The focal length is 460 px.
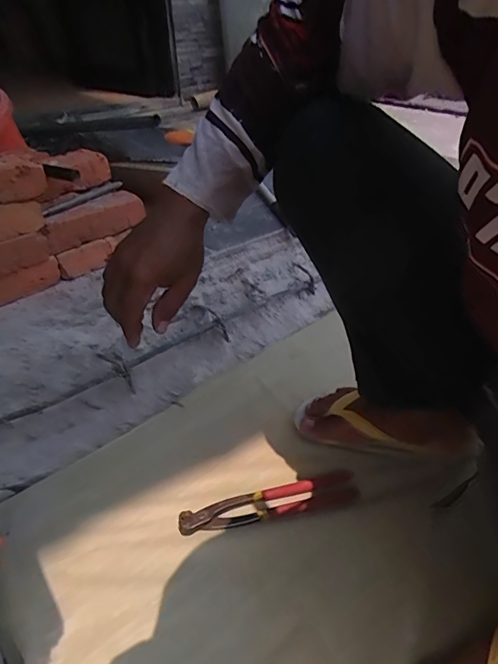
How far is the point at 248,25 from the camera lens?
2.494 m

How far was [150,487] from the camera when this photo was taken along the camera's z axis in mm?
615

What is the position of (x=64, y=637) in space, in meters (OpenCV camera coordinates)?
(-0.189, 0.312, 0.472)

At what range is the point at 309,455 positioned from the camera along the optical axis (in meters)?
0.642

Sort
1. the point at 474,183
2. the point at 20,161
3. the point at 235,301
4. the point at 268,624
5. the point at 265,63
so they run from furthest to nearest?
the point at 235,301 > the point at 20,161 > the point at 268,624 > the point at 265,63 > the point at 474,183

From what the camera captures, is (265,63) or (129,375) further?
(129,375)

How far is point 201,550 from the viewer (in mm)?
535

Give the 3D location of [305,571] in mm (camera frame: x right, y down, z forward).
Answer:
(61, 259, 501)

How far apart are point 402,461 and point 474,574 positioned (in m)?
0.164

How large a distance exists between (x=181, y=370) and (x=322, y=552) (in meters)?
0.384

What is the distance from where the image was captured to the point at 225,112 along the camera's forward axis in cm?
43.8

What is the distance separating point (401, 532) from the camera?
515mm

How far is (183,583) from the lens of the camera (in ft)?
1.663

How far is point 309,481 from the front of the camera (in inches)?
23.26

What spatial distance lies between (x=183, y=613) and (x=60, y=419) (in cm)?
33.1

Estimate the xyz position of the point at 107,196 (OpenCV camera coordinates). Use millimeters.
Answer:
(-263, -251, 856)

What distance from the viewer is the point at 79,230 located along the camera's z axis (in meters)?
0.781

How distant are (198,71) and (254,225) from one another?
61.48 inches

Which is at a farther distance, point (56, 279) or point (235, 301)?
point (235, 301)

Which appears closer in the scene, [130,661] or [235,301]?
[130,661]

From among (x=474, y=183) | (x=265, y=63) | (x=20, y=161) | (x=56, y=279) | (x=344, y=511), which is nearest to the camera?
(x=474, y=183)

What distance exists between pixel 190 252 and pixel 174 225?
29 mm

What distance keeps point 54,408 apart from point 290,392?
14.14 inches
